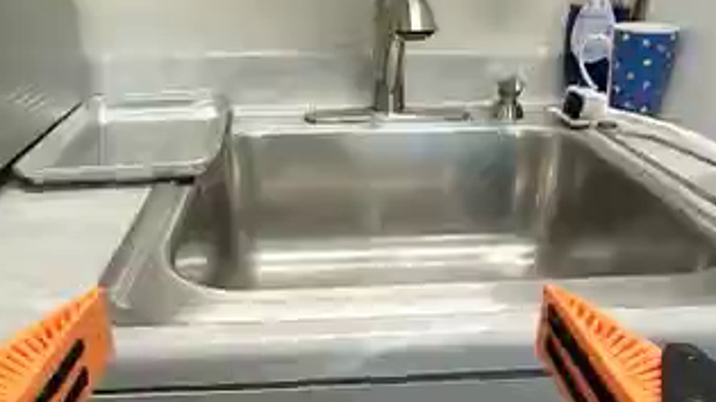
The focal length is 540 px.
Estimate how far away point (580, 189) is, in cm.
77.1
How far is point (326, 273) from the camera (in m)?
0.819
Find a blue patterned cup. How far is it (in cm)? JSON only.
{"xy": [644, 53], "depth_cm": 77.3}
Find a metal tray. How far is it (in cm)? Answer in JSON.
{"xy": [119, 139], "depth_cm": 74.1}
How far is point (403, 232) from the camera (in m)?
0.867
